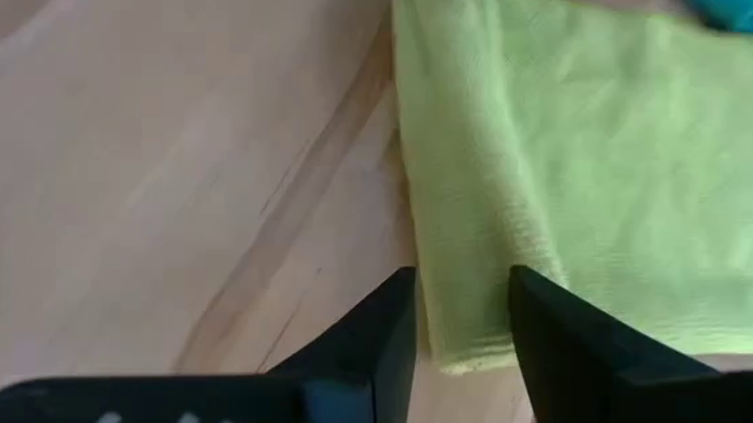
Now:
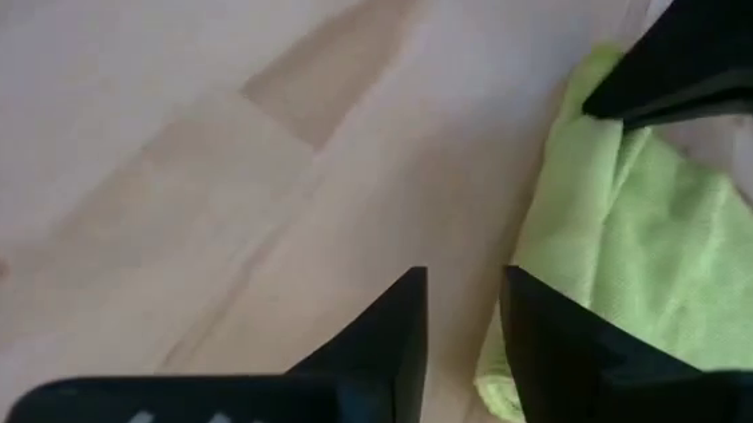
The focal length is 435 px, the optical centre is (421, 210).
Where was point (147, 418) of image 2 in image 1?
on the gripper
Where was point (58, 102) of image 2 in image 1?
out of view
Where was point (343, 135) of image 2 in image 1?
[28, 22]
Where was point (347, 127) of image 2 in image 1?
[35, 13]
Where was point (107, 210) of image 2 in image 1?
out of view
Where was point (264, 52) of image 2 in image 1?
out of view
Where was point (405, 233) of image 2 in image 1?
[116, 129]
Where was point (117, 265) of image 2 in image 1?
out of view
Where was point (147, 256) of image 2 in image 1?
out of view
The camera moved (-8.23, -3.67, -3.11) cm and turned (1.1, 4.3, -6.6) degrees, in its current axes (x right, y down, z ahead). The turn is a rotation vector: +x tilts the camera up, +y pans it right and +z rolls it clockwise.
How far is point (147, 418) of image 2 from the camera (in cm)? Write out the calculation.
Match in image 1: it moves with the camera, so can't triangulate
Depth ~ 3.5 cm
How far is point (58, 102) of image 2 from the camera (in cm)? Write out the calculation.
Match in image 1: out of view, so can't triangulate
Depth ~ 10.8 cm
